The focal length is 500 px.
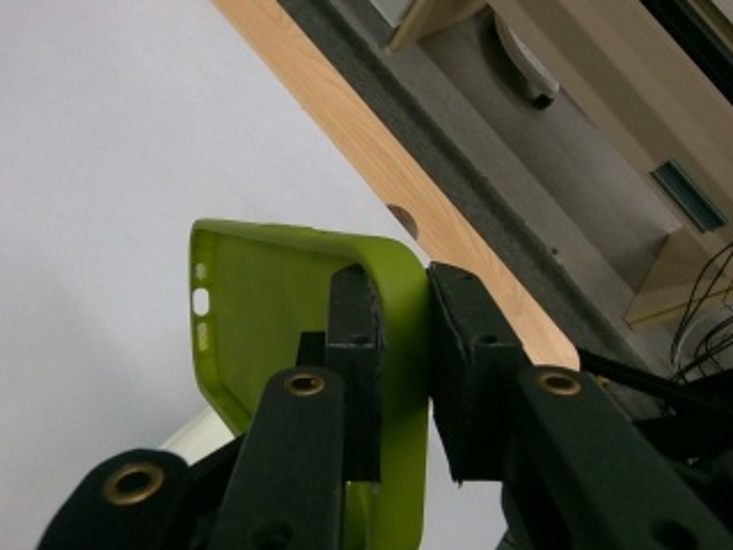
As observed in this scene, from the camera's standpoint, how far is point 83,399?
30.7cm

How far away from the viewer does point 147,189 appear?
38.3cm

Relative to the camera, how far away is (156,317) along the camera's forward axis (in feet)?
1.141

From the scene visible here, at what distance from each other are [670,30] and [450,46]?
0.995 metres

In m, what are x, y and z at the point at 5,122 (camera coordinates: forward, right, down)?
(0.354, -0.262, -0.111)

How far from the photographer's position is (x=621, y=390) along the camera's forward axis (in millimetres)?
1431

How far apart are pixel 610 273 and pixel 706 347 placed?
1.111 ft

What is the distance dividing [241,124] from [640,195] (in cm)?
188.2

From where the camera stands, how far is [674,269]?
161.9cm

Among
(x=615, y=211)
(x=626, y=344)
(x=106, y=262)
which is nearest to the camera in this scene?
(x=106, y=262)

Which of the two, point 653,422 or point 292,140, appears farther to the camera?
point 653,422

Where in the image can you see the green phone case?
(262, 310)

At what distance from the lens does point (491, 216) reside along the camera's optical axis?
1496mm

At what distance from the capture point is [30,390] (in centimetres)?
29.6

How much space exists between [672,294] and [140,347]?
5.150ft

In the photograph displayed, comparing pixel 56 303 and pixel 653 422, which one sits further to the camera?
pixel 653 422

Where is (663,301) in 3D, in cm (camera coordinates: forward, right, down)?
(149.7, 88.5, 7.8)

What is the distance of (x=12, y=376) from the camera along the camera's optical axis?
29.5cm
